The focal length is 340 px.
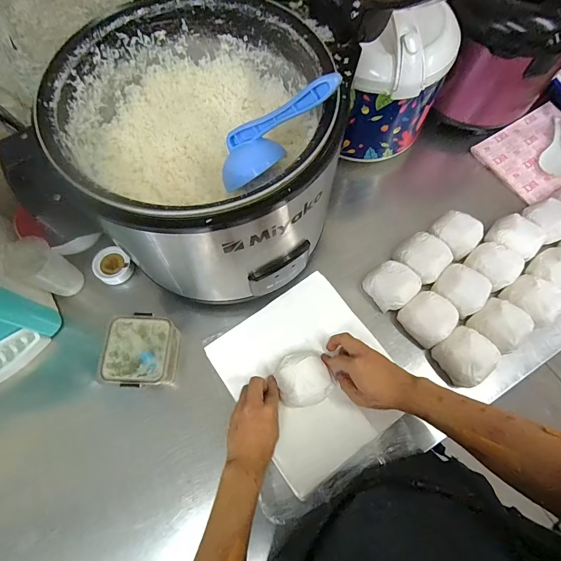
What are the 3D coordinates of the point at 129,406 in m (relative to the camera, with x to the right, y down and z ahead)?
(-0.254, 0.212, 0.578)

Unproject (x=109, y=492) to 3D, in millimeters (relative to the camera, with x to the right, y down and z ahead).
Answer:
(-269, 334, 541)

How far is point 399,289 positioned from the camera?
59.4cm

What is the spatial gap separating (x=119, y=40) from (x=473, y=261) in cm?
65.8

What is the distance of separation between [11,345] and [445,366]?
0.726 metres

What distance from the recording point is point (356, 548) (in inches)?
15.61

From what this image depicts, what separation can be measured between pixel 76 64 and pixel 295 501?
67.2cm

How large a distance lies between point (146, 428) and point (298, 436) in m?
0.256

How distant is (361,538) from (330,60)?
0.574 meters

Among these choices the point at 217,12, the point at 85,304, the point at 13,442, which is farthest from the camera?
the point at 85,304

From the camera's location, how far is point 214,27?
50.1cm

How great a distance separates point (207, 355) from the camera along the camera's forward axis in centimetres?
59.6

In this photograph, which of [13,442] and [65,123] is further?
[13,442]

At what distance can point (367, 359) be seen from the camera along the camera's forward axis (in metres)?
0.514

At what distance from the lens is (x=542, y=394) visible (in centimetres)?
131.4

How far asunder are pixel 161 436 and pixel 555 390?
1.485 metres

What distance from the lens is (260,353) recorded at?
1.985 ft

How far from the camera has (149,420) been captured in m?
0.579

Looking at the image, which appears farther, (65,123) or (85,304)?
(85,304)

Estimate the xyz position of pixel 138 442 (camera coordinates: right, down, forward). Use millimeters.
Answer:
(-235, 267, 568)

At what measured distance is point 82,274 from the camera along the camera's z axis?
0.649 metres

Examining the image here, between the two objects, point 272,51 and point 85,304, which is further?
point 85,304

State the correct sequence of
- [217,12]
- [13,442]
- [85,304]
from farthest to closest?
1. [85,304]
2. [13,442]
3. [217,12]
